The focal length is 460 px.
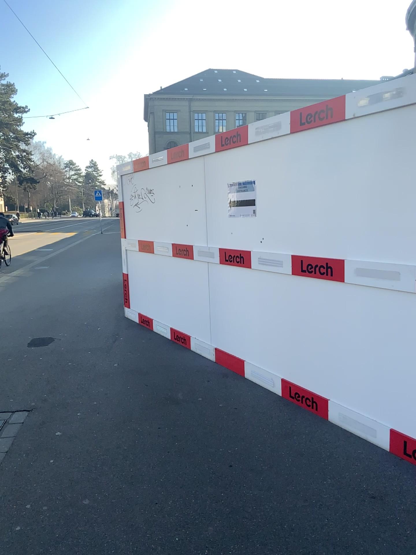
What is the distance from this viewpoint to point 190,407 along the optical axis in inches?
137

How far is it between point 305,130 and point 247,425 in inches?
80.6

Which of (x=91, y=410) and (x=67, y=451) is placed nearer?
(x=67, y=451)

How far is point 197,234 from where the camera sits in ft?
15.0

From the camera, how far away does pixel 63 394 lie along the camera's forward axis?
3.81 meters

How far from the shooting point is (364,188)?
276 cm

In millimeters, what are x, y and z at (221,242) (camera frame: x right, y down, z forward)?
(127, -261, 4207)

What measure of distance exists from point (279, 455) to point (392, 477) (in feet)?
2.07

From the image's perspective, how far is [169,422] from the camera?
3256 mm

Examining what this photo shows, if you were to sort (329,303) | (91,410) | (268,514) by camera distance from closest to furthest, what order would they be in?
(268,514) → (329,303) → (91,410)

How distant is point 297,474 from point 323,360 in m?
0.88

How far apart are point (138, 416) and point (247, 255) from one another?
1.54m

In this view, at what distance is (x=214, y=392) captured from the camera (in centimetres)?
374

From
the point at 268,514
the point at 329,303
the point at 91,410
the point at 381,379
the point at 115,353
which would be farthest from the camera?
the point at 115,353

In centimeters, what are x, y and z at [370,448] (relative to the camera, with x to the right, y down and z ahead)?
(99, 107, 278)

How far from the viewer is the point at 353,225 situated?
2.85m

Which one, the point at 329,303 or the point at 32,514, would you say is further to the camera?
the point at 329,303

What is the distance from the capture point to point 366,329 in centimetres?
285

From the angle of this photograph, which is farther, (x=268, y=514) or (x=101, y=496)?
(x=101, y=496)

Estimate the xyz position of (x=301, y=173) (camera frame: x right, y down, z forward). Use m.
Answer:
(0.65, -0.68, 3.20)

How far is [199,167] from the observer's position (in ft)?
14.4

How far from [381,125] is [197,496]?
2275 millimetres

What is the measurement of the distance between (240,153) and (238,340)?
5.33 feet
